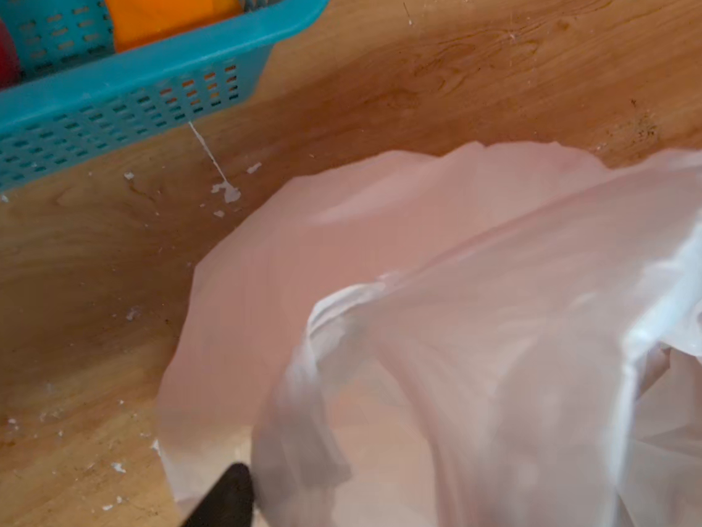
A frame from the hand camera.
Along the camera's viewing axis, the spot at <12, 16> is 25.0 cm out.
Measured from the camera, the closer of the spot at <264, 15> and the spot at <165, 513> is the spot at <264, 15>.
By my estimate, the spot at <103, 279> is 24.0 cm from the camera.
The depth of the spot at <1, 305> is 23.1 cm.
From the camera's viewpoint, the farther of the spot at <295, 80> and the spot at <142, 28> is the spot at <295, 80>.
In the real scene, the spot at <12, 16> and the spot at <1, 305> are separated by 15.9 cm, point to point.
